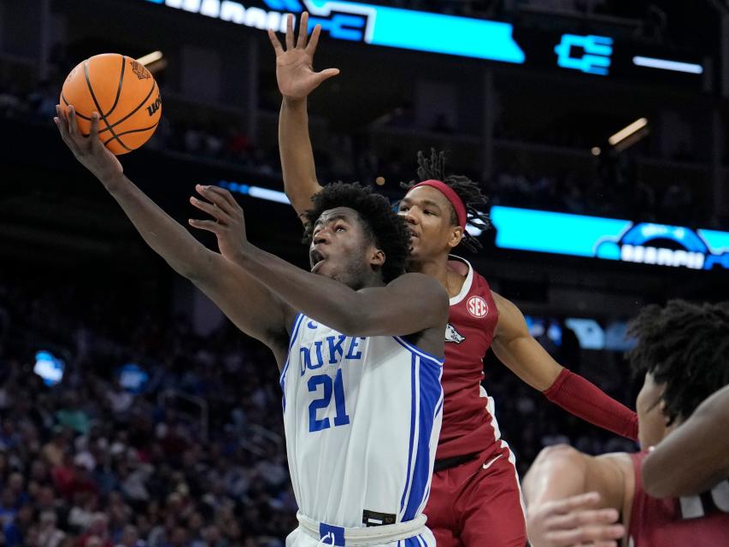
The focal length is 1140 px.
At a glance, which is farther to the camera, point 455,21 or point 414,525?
point 455,21

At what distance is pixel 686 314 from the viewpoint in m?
2.97

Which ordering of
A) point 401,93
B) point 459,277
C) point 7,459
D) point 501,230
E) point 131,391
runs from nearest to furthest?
point 459,277 < point 7,459 < point 131,391 < point 501,230 < point 401,93

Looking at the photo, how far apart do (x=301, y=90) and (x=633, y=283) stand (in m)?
20.5

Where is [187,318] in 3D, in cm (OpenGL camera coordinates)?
(-328, -83, -2114)

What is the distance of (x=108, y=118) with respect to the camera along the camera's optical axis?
14.1 feet

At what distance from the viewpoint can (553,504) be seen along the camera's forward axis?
2.33m

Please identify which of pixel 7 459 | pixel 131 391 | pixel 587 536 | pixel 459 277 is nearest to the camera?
pixel 587 536

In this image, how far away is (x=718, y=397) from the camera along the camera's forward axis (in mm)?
2313

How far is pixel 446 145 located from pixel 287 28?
65.5 ft

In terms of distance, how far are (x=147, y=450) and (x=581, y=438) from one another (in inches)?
378

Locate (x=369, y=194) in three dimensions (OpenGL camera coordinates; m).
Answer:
(0.02, 0.30, -4.39)

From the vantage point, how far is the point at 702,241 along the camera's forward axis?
22624 mm

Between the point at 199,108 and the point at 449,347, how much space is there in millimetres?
18354

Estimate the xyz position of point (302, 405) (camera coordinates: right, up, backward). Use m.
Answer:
(-0.22, -0.47, -4.08)

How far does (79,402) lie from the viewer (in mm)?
14307

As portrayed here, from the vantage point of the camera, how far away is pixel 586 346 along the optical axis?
2491 centimetres

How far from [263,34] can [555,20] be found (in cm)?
647

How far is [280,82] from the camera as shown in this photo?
5186 mm

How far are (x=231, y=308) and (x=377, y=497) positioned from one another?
2.83ft

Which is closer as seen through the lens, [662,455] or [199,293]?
[662,455]

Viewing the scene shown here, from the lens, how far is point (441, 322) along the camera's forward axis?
415cm
